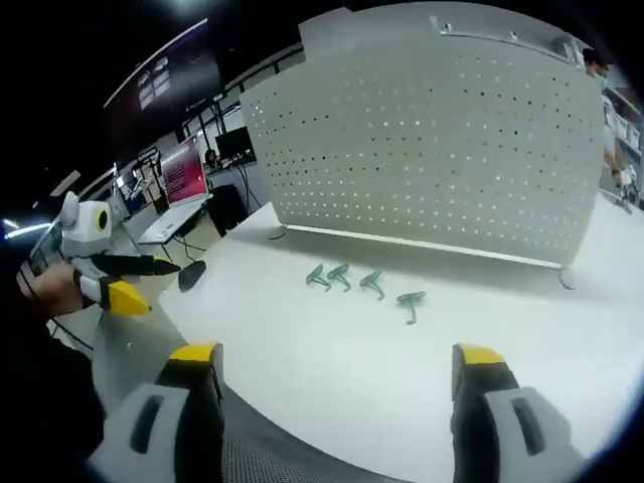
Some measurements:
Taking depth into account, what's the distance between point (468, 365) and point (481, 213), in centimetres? ~31.0 cm.
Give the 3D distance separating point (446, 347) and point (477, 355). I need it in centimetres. ~18.4 cm.
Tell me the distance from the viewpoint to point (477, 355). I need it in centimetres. ~7.5 cm.
